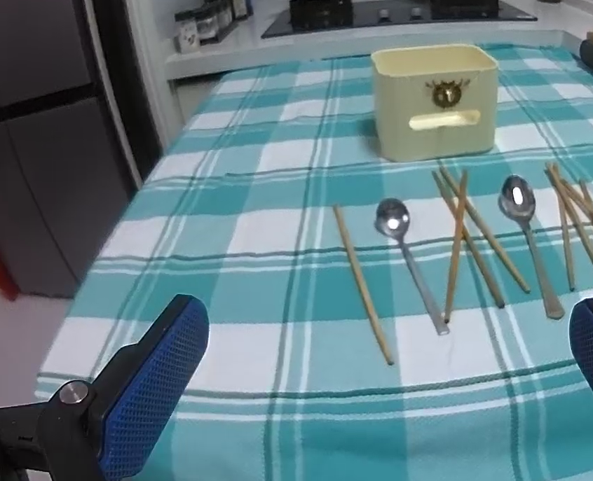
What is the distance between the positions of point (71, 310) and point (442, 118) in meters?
0.508

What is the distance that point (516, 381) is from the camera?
0.280 m

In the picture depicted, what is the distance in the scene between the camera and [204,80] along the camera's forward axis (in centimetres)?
104.0

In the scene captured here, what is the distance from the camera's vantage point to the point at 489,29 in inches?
34.40

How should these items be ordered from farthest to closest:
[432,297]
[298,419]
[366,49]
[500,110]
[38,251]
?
[38,251] → [366,49] → [500,110] → [432,297] → [298,419]

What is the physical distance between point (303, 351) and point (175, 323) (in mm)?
262

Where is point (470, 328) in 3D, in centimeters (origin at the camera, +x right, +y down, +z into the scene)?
(14.0, 7.6, 33.4)

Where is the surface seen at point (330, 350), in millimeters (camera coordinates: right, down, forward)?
(25, 90, 348)

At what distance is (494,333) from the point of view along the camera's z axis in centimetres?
32.4

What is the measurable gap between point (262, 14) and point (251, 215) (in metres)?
1.115

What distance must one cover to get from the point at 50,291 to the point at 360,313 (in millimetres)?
1644

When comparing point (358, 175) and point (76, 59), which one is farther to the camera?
point (76, 59)

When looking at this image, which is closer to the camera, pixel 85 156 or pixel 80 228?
pixel 85 156

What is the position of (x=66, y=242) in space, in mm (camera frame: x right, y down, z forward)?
(-820, 35, 1380)

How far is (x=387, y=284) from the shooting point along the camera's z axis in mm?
395

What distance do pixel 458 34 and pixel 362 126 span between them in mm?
465

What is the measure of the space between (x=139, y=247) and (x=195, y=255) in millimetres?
85

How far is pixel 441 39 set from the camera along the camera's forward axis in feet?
2.947

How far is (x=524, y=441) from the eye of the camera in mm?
250

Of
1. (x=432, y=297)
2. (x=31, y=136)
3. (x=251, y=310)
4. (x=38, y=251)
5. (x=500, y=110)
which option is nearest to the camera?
(x=432, y=297)

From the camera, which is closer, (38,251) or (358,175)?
(358,175)

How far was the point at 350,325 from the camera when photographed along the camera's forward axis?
14.36 inches

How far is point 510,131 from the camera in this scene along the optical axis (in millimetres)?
575
